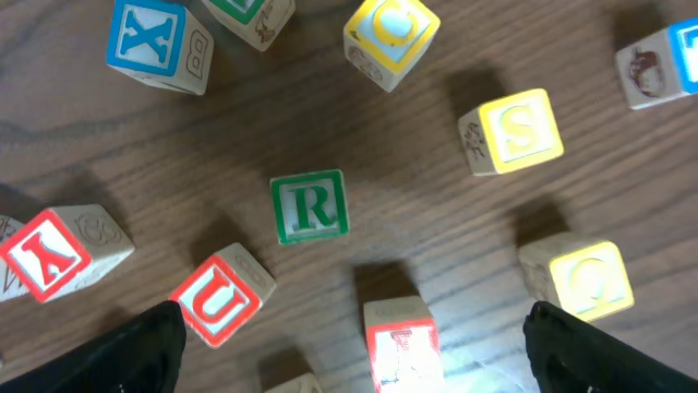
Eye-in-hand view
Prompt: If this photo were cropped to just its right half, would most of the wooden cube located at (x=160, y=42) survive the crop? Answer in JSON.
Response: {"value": "no"}

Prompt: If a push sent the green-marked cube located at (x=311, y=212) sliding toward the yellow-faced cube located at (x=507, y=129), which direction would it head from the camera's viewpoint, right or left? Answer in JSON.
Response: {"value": "right"}

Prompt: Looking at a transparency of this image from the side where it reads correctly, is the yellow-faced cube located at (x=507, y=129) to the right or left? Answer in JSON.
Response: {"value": "right"}

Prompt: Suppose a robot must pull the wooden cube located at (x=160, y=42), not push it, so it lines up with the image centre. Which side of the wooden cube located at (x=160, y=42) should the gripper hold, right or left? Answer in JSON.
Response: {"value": "right"}

